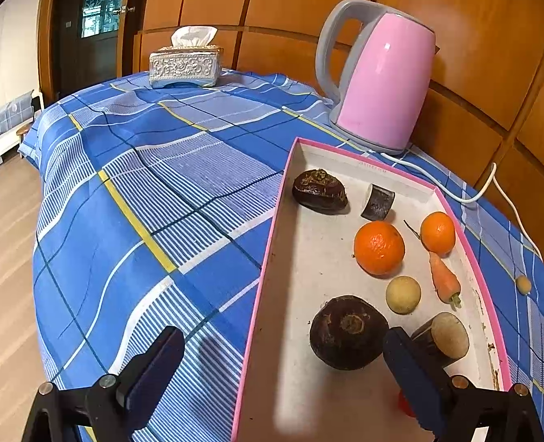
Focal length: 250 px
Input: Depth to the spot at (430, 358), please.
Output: roughly 70 mm
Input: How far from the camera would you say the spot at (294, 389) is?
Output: roughly 108 mm
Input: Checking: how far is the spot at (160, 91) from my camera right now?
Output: roughly 471 mm
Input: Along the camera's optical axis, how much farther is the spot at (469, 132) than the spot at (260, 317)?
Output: roughly 244 mm
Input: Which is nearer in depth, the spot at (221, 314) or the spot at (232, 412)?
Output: the spot at (232, 412)
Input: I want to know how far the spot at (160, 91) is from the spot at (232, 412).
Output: roughly 589 mm
